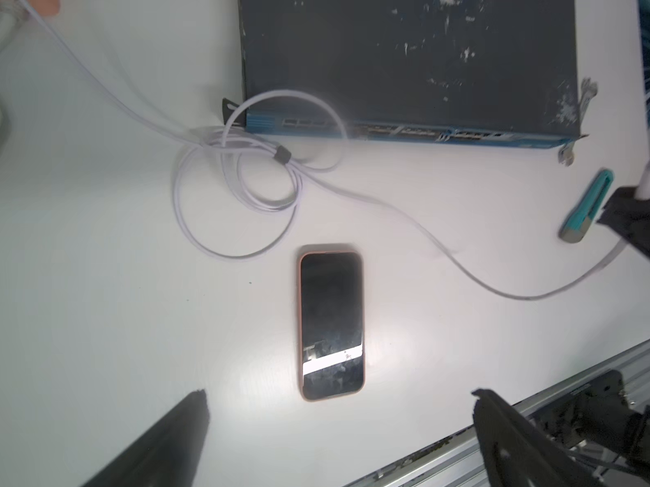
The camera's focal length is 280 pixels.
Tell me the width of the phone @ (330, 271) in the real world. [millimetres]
72 millimetres.
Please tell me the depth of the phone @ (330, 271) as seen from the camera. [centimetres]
29.9 centimetres.
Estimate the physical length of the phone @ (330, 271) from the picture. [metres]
0.148 metres.
